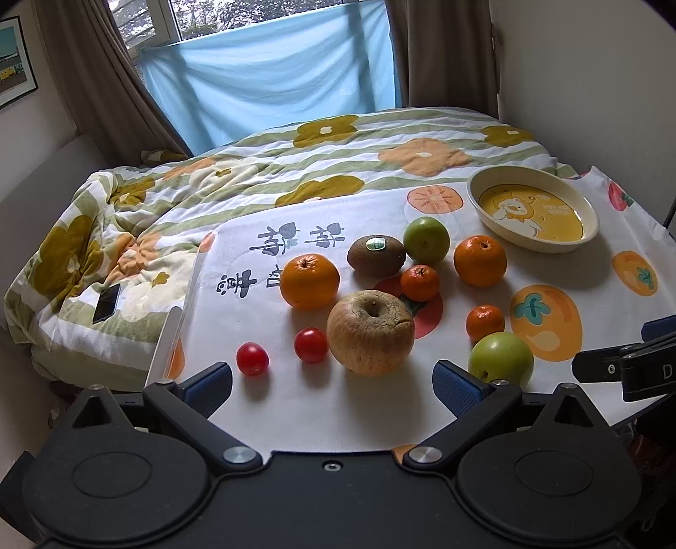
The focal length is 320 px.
- Is the small green apple at (501,355) down or up from the yellow bowl at (515,220) as it appears in the image?
= down
- Is the wrinkled brown apple at (369,327) less than 31 millimeters wide from edge to edge? (yes/no)
= no
- Which horizontal direction in the frame leads the yellow bowl at (515,220) to the wrinkled brown apple at (369,327)?
= left
- The kiwi doesn't move. Which way, right or left, does the yellow bowl at (515,220) need to travel in the image to reach it?
= left
- The small green apple at (501,355) stays put; if you carried the wrinkled brown apple at (369,327) there, would you move it right or left across the image?
= right
